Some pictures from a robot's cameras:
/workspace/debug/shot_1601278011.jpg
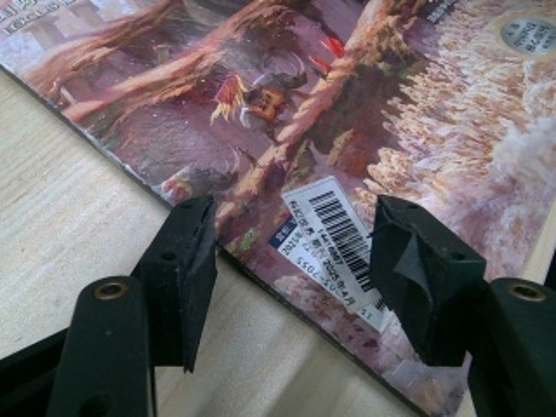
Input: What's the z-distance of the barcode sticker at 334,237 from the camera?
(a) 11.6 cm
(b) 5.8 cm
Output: (a) 11.6 cm
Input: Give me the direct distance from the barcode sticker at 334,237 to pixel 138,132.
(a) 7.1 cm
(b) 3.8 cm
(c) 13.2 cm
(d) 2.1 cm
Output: (a) 7.1 cm
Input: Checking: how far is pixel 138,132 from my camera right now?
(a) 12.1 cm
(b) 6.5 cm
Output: (a) 12.1 cm
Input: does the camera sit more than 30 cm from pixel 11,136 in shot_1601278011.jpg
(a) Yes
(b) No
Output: (b) No
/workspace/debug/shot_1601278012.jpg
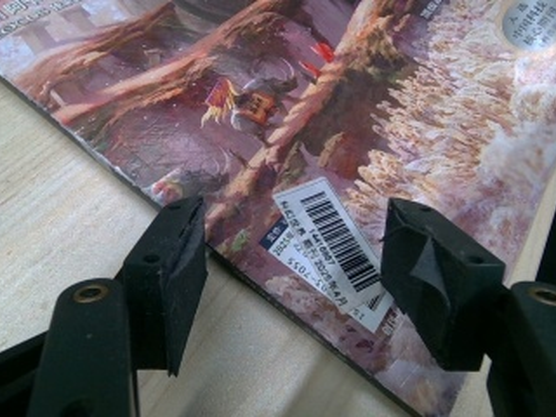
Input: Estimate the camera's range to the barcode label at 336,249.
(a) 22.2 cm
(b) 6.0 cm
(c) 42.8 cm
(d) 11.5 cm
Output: (d) 11.5 cm
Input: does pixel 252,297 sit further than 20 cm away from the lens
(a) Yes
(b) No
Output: (b) No
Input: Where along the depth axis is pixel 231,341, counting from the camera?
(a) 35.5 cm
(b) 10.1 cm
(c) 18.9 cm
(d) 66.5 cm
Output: (b) 10.1 cm
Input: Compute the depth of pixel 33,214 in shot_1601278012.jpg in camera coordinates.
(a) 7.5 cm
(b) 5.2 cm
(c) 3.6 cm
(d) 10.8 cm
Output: (d) 10.8 cm
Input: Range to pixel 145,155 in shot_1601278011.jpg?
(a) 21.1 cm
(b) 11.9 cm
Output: (b) 11.9 cm
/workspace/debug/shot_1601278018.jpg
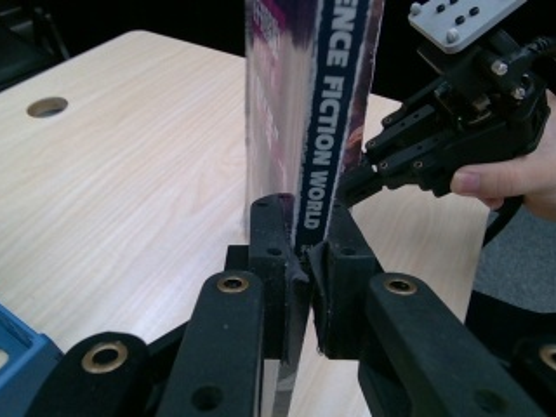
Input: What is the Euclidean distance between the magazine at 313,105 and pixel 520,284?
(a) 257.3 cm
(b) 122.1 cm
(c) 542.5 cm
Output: (b) 122.1 cm
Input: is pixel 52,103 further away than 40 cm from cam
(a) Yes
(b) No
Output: (a) Yes
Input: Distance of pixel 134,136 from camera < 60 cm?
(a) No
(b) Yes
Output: (b) Yes
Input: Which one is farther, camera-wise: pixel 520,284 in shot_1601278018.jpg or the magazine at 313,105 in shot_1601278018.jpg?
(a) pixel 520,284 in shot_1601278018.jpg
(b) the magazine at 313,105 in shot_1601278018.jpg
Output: (a) pixel 520,284 in shot_1601278018.jpg
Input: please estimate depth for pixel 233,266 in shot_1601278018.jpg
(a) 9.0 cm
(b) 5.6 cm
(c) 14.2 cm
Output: (a) 9.0 cm
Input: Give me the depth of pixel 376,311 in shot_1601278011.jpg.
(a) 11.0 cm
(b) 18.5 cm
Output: (a) 11.0 cm
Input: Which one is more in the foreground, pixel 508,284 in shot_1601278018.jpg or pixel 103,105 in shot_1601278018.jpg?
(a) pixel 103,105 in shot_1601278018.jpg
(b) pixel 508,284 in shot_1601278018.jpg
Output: (a) pixel 103,105 in shot_1601278018.jpg
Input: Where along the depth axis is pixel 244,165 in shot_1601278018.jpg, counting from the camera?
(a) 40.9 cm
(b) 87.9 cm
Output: (a) 40.9 cm
